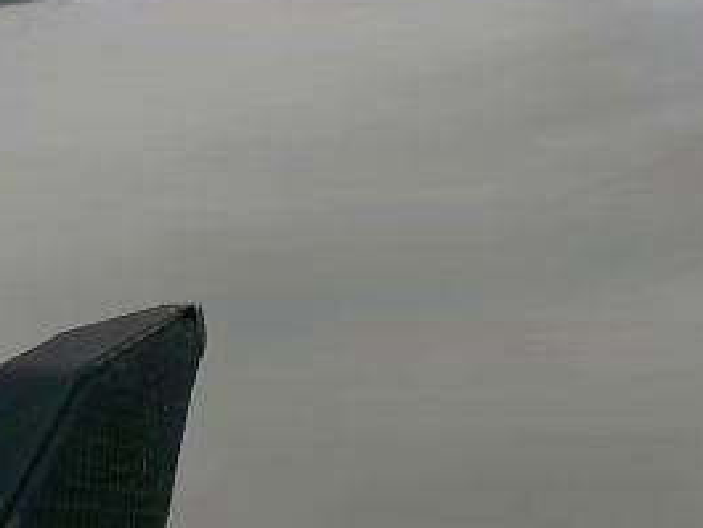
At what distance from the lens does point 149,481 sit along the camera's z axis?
0.294 feet

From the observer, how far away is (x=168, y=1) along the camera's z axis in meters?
0.428

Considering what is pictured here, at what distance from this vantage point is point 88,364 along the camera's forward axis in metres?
0.080

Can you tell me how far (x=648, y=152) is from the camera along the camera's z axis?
31.9 cm

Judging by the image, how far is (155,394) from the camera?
0.300 ft
